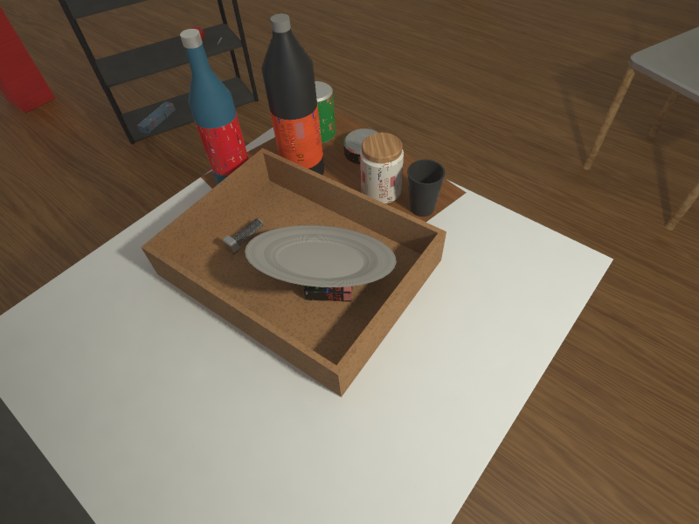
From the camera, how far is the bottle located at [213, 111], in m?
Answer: 0.804 meters.
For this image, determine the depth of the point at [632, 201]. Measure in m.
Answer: 1.746 meters.
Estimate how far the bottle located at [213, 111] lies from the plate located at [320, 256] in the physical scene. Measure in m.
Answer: 0.314 meters.
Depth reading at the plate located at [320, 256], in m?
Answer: 0.767 meters.
